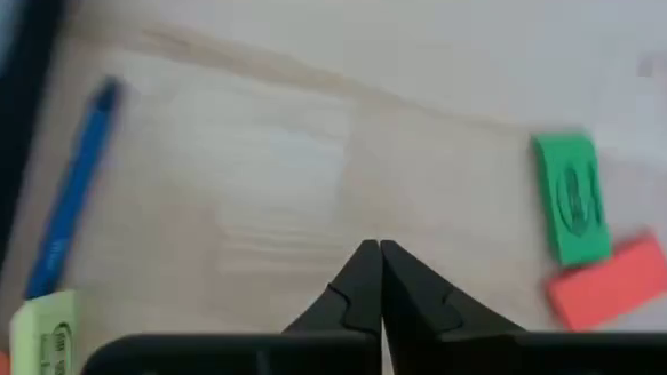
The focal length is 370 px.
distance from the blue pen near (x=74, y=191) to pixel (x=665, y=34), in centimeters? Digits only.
23.7

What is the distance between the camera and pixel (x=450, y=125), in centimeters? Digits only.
14.2

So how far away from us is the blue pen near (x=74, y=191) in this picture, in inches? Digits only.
5.6

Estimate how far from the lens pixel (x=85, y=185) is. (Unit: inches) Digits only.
5.7

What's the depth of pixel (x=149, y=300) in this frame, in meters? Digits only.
0.142

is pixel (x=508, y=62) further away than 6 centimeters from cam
yes

